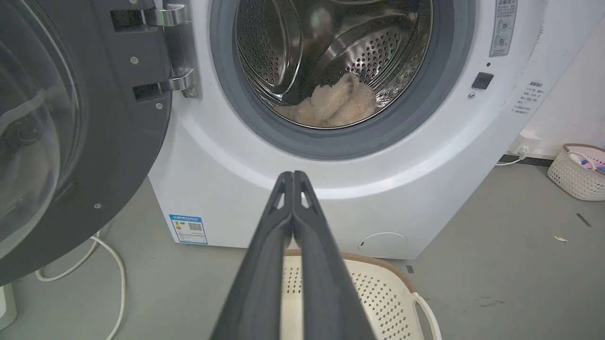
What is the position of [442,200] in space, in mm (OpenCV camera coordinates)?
(279, 69, 439)

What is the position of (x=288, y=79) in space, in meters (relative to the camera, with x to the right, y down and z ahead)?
(-0.030, -0.262, 0.704)

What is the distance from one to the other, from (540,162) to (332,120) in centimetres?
124.7

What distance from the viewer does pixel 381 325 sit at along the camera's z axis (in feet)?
1.535

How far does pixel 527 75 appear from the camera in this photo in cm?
28.7

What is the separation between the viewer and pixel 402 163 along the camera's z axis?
1.335ft

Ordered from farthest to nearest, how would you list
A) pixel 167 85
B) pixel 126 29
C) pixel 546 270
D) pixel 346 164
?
pixel 546 270 → pixel 346 164 → pixel 167 85 → pixel 126 29

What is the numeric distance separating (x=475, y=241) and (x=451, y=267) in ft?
0.508

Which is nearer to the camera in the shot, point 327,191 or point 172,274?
point 327,191

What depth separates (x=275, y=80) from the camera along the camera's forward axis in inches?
27.76

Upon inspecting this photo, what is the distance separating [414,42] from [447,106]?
0.381 meters

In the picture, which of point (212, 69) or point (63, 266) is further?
point (63, 266)

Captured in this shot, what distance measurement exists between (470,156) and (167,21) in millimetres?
467

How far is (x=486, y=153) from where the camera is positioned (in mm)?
367

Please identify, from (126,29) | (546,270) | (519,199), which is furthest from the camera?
(519,199)

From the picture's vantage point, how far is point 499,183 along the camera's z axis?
912mm

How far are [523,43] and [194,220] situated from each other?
0.623 m

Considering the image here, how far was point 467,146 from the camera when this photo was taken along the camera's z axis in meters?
0.359

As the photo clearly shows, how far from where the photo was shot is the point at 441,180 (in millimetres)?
406

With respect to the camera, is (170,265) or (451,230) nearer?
(170,265)

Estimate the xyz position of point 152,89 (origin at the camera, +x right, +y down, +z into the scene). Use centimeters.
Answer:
(-17.7, -9.3, 27.9)

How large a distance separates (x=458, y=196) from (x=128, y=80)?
1.793 feet

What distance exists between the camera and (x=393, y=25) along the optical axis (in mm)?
615
